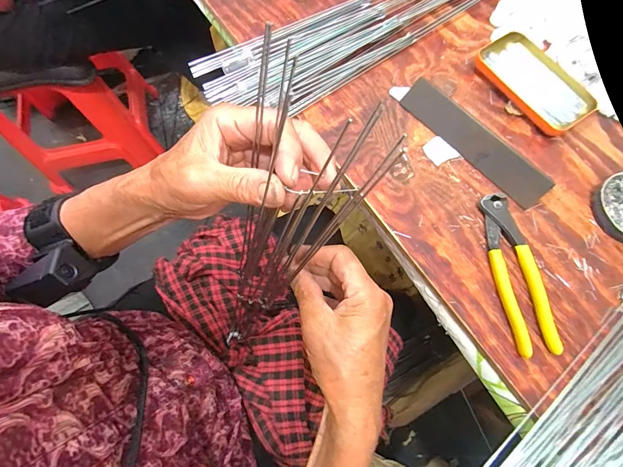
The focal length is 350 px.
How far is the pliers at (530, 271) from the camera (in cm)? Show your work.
Edges: (498, 194), (551, 353)
Real span across the view ~ 17.2 cm
Span in pixels = sqrt((551 - 498)**2 + (353 - 194)**2) = 168 px
Depth = focal length * real span / span in pixels = 350 * 17.2 / 168 = 35.8 cm
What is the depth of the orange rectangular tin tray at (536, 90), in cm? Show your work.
Edges: (491, 41), (577, 124)
Real span across the view ~ 14.9 cm
Span in pixels = sqrt((577 - 491)**2 + (124 - 41)**2) = 120 px
Depth = focal length * real span / span in pixels = 350 * 14.9 / 120 = 43.5 cm
